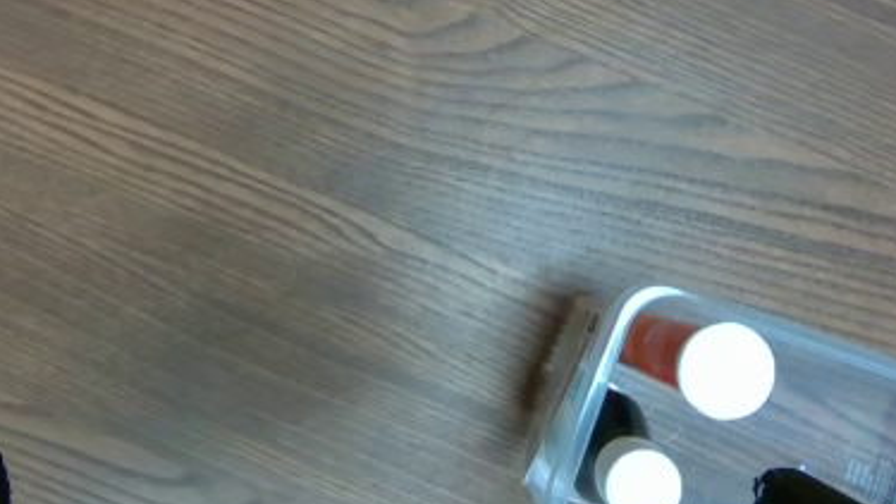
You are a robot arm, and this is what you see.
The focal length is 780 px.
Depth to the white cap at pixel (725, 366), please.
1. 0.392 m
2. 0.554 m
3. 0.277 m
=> 3
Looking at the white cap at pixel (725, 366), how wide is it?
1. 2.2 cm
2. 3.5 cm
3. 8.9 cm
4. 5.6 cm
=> 2
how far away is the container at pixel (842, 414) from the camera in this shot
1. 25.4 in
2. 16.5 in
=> 2
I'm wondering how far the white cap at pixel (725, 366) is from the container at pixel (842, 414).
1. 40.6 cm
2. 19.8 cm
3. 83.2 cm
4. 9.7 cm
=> 2
